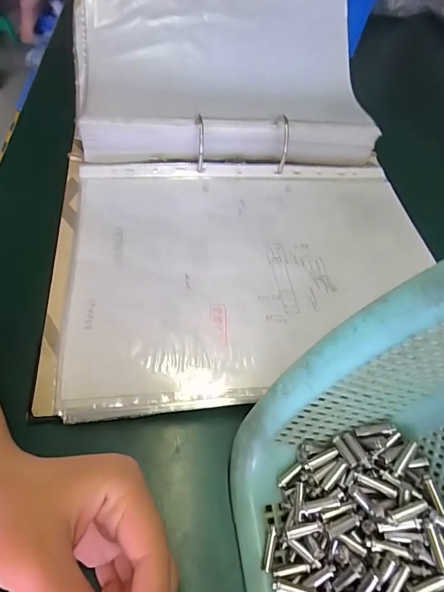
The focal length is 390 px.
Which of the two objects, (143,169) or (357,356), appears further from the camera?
(143,169)

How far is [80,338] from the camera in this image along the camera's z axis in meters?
0.26

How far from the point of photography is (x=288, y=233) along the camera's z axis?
35.0 cm

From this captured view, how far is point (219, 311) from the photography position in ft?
0.95

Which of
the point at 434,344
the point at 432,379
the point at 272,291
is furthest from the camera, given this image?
the point at 272,291

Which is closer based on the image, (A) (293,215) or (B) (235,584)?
(B) (235,584)

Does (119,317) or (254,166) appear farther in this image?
(254,166)

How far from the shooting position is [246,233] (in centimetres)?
34.6

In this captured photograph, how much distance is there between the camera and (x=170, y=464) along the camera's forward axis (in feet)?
0.81

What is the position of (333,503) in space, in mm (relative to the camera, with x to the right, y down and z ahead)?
(58, 110, 211)

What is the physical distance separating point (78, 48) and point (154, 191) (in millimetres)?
207

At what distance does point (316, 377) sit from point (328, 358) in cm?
1.3

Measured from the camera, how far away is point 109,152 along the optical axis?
376 mm

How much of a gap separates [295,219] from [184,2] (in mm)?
285

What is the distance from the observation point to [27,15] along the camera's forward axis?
138.4 cm

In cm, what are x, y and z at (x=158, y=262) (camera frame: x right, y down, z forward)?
(-5.1, -2.7, 30.8)

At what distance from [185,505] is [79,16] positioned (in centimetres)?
47.2

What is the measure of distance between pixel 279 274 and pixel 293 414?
5.32 inches

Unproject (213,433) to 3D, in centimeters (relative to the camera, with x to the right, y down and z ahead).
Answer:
(-0.7, 9.3, 26.4)

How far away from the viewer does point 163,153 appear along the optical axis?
381 mm

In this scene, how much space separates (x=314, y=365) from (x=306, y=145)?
11.45 inches

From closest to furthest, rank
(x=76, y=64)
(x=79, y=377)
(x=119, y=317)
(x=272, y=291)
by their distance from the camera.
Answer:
(x=79, y=377) → (x=119, y=317) → (x=272, y=291) → (x=76, y=64)

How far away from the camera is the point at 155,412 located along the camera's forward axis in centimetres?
25.0
